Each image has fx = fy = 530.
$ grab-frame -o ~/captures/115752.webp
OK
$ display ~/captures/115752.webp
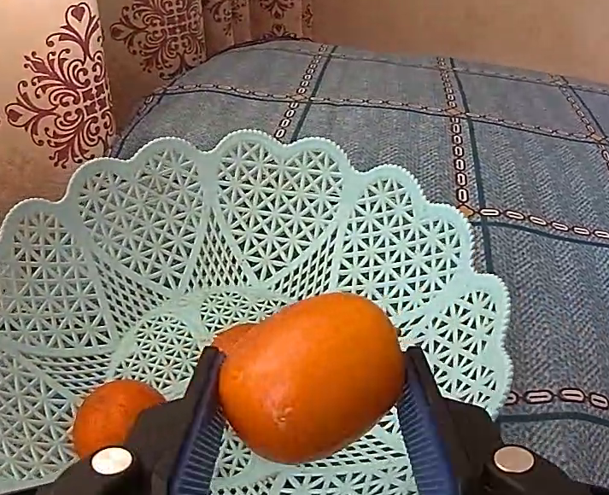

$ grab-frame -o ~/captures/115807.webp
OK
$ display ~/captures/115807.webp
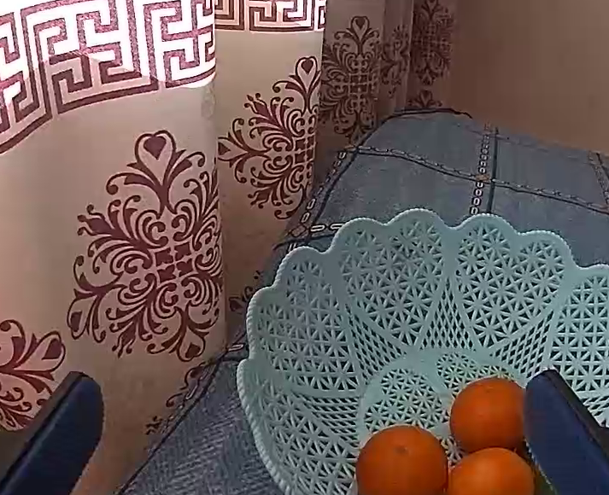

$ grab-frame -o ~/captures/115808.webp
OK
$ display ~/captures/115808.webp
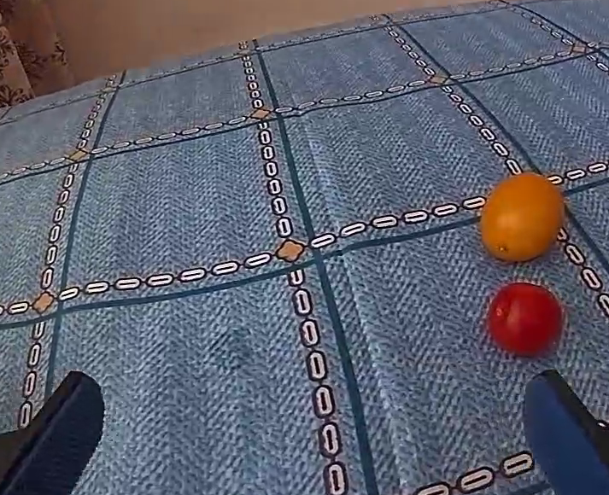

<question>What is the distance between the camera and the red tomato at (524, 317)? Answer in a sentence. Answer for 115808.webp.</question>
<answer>Its depth is about 7 in.</answer>
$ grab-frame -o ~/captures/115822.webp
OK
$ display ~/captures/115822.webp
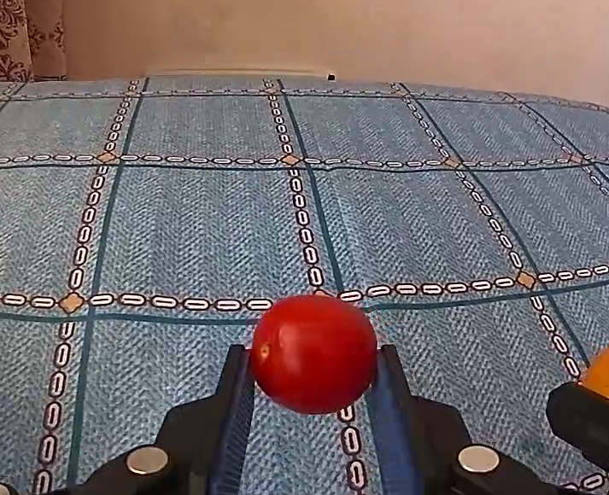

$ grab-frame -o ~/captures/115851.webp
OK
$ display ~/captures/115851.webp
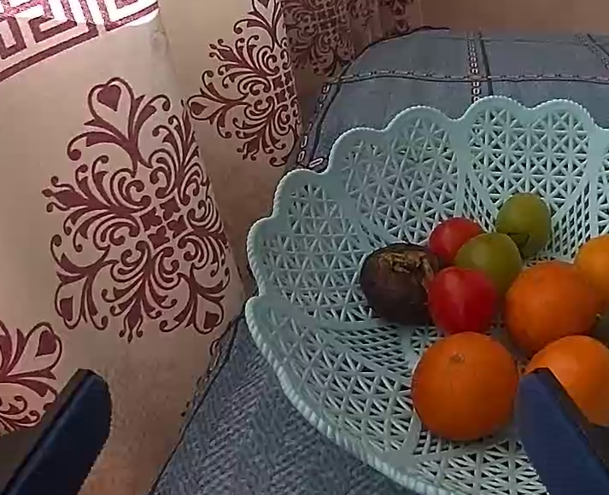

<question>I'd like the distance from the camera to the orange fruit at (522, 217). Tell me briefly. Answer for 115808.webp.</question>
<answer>Roughly 8 in from the viewpoint.</answer>
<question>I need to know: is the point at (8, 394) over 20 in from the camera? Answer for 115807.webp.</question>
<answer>No</answer>
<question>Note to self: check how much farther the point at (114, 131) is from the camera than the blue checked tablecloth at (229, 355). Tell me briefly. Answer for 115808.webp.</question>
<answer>By about 5 in.</answer>
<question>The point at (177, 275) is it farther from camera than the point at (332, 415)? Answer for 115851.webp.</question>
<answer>Yes</answer>
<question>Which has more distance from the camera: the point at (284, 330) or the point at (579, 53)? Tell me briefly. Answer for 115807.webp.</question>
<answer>The point at (579, 53), I'd say.</answer>
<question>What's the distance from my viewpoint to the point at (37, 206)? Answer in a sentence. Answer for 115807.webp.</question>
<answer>That's 8 in.</answer>
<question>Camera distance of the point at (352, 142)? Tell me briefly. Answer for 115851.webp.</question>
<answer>Roughly 10 in.</answer>
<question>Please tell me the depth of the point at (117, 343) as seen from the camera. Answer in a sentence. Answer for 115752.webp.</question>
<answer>I'd estimate 9 in.</answer>
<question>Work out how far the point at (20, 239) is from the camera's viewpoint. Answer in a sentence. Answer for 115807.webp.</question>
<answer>I'd estimate 7 in.</answer>
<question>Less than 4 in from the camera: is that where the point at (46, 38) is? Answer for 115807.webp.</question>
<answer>No</answer>
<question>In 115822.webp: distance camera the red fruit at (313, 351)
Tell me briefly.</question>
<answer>About 4 in.</answer>
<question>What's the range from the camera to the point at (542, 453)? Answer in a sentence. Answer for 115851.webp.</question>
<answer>The point at (542, 453) sits about 4 in away.</answer>
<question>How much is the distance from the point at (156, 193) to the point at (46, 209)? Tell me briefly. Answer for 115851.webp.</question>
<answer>2 in</answer>
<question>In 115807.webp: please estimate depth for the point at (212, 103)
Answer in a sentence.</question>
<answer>Its depth is about 10 in.</answer>
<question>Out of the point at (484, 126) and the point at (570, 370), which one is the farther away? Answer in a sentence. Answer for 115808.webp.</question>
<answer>The point at (484, 126) is the farther one.</answer>
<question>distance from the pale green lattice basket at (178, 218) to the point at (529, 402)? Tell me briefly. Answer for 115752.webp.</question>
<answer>About 7 in.</answer>
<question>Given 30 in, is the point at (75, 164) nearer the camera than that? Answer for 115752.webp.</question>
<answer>Yes</answer>
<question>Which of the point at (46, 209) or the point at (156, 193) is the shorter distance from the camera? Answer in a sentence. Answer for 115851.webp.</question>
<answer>The point at (46, 209) is nearer.</answer>
